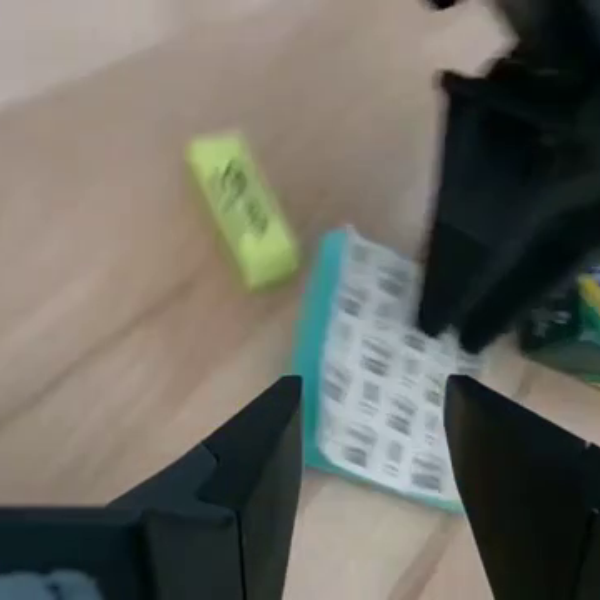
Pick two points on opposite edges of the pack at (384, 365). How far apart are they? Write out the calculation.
Real size: about 8.1 cm
Opposite edges: (371, 484), (398, 254)
Size in the image = sqrt((398 - 371)^2 + (484 - 254)^2) = 232 px
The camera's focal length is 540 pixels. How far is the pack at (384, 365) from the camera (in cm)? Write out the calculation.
Depth = focal length * real size / size in the image = 540 * 8.1 / 232 = 18.9 cm
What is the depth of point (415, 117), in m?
0.235
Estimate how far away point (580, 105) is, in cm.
14.0
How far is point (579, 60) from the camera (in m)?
0.133
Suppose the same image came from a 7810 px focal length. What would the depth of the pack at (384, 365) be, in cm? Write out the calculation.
Depth = focal length * real size / size in the image = 7810 * 8.1 / 232 = 272.7 cm
